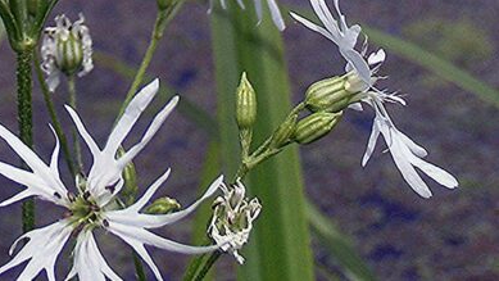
**Question:** Tell me how wide the flower bud located at (66, 50) is.
**Answer:** 0.9 cm

**Question:** Work out how long the flower bud located at (66, 50) is.
**Answer:** 1.3 cm

**Question:** Can you measure the white flower located at (87, 202) to the flower bud located at (66, 50)?
**Answer:** 6.2 cm

**Question:** The flower bud located at (66, 50) or the white flower located at (87, 202), which one's closer?
**Answer:** The white flower

